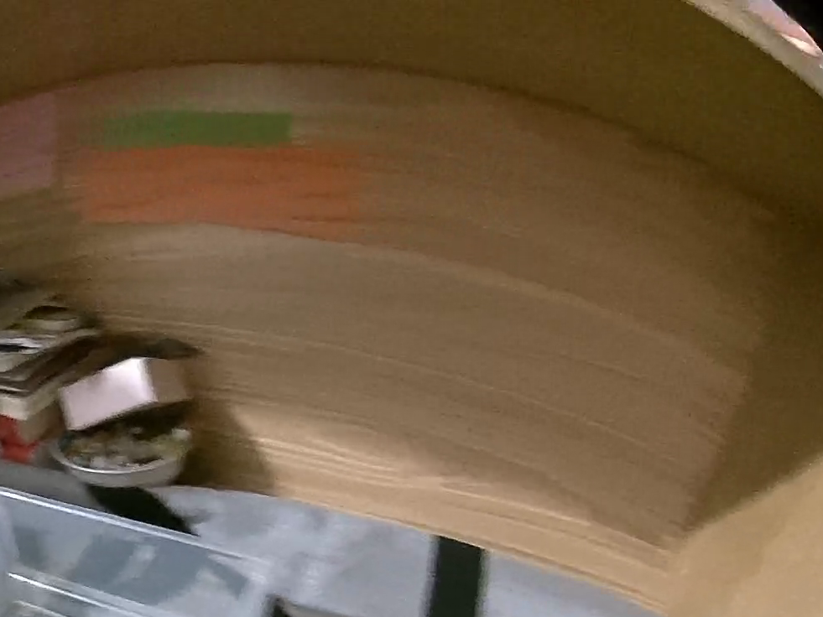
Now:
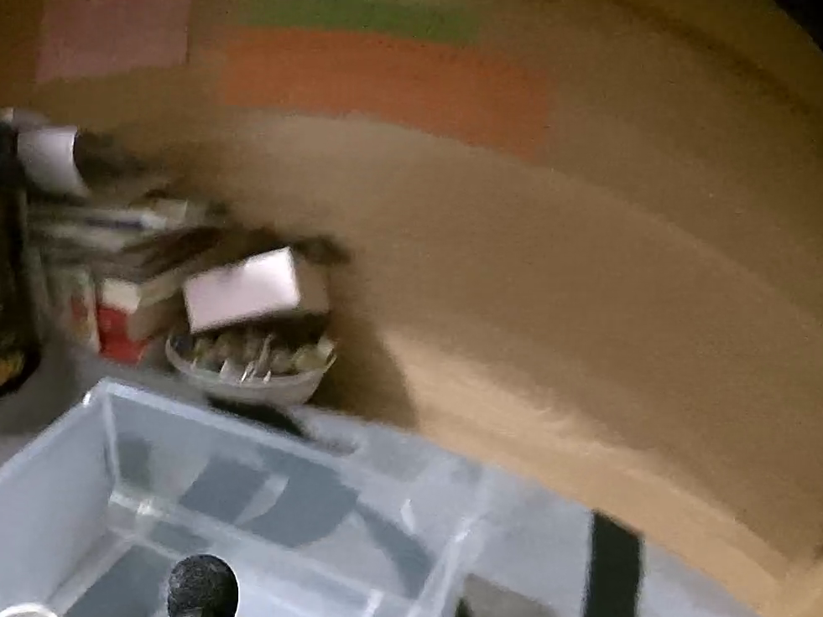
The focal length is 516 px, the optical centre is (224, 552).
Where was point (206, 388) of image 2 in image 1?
[87, 479]
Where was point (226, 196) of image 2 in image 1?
[96, 308]
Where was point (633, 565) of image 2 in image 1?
[474, 576]
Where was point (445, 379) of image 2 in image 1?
[294, 443]
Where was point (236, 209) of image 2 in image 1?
[105, 320]
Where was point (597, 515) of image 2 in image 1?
[441, 538]
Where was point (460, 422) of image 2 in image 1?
[312, 478]
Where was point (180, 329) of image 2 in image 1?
[62, 431]
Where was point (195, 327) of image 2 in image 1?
[72, 429]
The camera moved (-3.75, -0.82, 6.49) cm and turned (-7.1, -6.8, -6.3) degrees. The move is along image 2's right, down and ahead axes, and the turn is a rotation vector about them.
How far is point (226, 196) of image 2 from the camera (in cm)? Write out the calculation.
Match in image 1: (96, 308)
Lens distortion: too large to triangulate
Depth ≈ 30.6 cm
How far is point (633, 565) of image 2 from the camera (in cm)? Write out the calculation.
Match in image 1: (474, 576)
Lens distortion: too large to triangulate
Depth ≈ 24.4 cm
